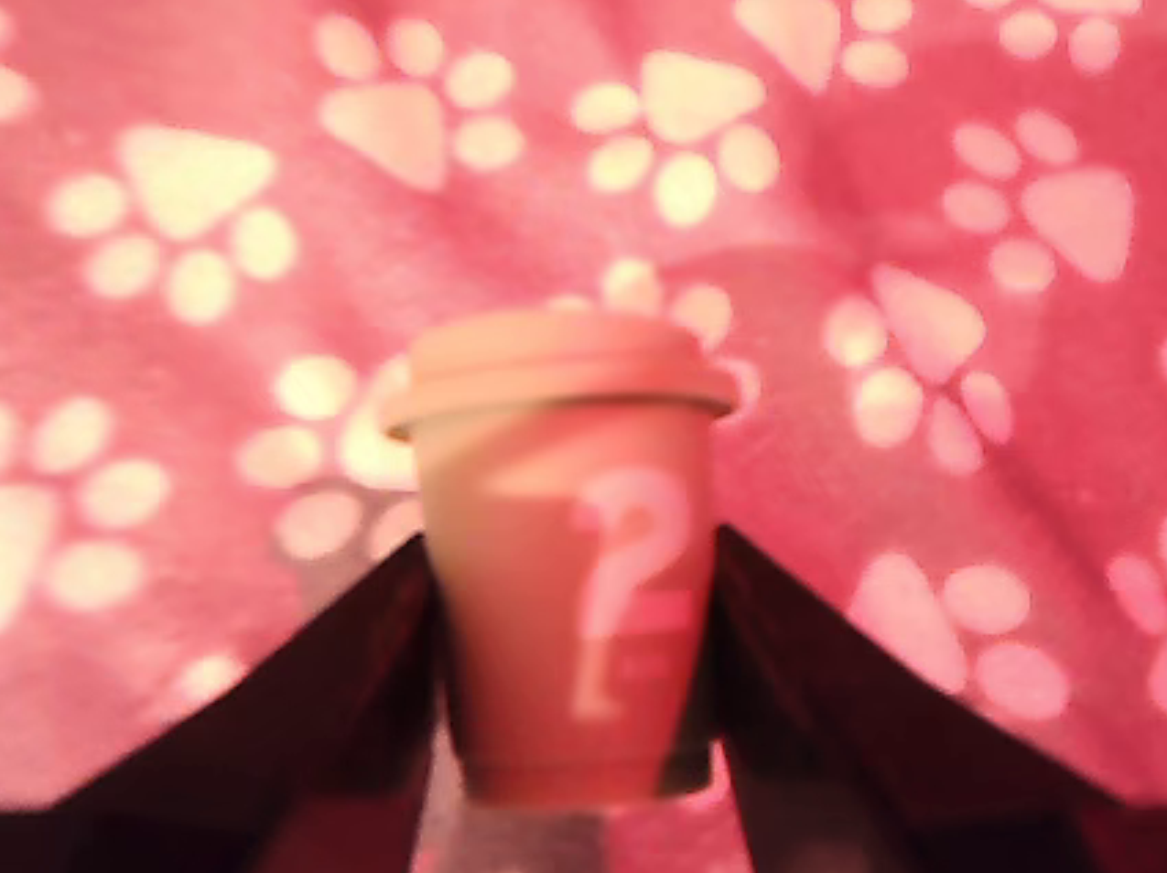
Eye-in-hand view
[request] Considering the gripper fingers open to 5.2 centimeters, is the cup narrow enough to fit between them?
[A] No
[B] Yes
[reply] B
[request] Against the paw-print cloth @ column 160, row 15, is the cup positioned right or left in this shot?
[A] left
[B] right
[reply] B
[request] From the paw-print cloth @ column 160, row 15, which vertical direction in the image leads to the cup? Select up or down.
[A] down
[B] up
[reply] A
[request] What depth direction, closer to the camera or farther from it, takes the paw-print cloth @ column 160, row 15 to the cup?
[A] farther
[B] closer
[reply] B
